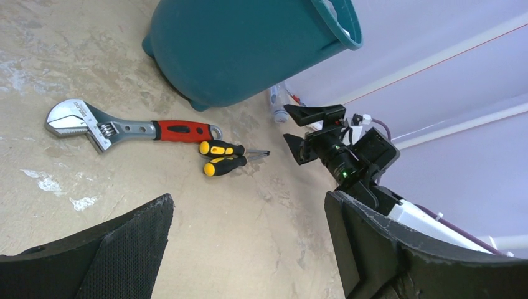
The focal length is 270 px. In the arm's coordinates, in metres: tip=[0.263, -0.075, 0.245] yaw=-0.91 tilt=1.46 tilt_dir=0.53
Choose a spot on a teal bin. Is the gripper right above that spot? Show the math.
Teal bin: pixel (228, 47)
Spot straight below the gripper: (86, 253)
Gap right in the picture ≈ 0.035 m
Gap up in the picture ≈ 0.241 m
Picture right, in the arm's axes = (cos(yaw), sin(yaw)) = (cos(-0.91), sin(-0.91)) = (0.614, -0.790)
Picture up, in the arm's axes = (-sin(yaw), cos(yaw)) = (0.790, 0.614)
Move = gap right × picture right + gap up × picture up = 0.035 × (0.614, -0.790) + 0.241 × (0.790, 0.614) = (0.212, 0.120) m
Goal = tip + move = (0.263, -0.075) + (0.212, 0.120) = (0.475, 0.045) m
Distance to move = √(0.212² + 0.120²) = 0.244 m
Lined up (within 0.02 m)? 0.244 ≥ 0.02, so no
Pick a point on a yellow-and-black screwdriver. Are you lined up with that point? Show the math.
Yellow-and-black screwdriver: pixel (215, 149)
Spot straight below the gripper: (86, 253)
Gap right in the picture ≈ 0.127 m
Gap up in the picture ≈ 0.179 m
Picture right, in the arm's axes = (cos(yaw), sin(yaw)) = (cos(-0.91), sin(-0.91)) = (0.614, -0.790)
Picture up, in the arm's axes = (-sin(yaw), cos(yaw)) = (0.790, 0.614)
Move = gap right × picture right + gap up × picture up = 0.127 × (0.614, -0.790) + 0.179 × (0.790, 0.614) = (0.219, 0.010) m
Goal = tip + move = (0.263, -0.075) + (0.219, 0.010) = (0.482, -0.065) m
Distance to move = √(0.219² + 0.010²) = 0.219 m
Lined up (within 0.02 m)? 0.219 ≥ 0.02, so no
